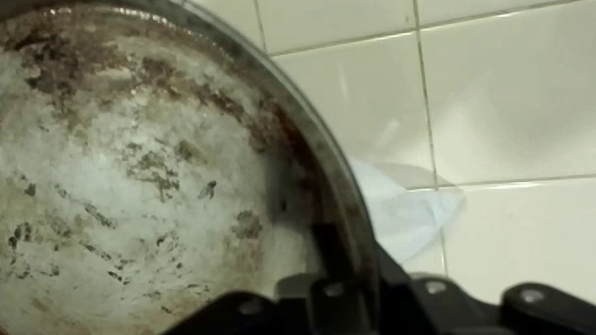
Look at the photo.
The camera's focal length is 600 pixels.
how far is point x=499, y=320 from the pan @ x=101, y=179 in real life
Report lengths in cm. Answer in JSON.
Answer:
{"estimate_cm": 12.8}
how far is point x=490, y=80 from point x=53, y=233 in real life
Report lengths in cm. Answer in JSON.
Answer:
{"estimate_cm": 31.0}
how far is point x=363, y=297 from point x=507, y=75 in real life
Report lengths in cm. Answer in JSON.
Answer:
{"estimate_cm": 30.9}
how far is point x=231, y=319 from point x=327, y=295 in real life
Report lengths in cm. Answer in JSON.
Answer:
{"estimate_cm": 2.3}
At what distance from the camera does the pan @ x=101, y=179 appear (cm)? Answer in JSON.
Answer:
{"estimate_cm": 19.2}
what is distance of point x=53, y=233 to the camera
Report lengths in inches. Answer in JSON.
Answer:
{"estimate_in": 7.8}
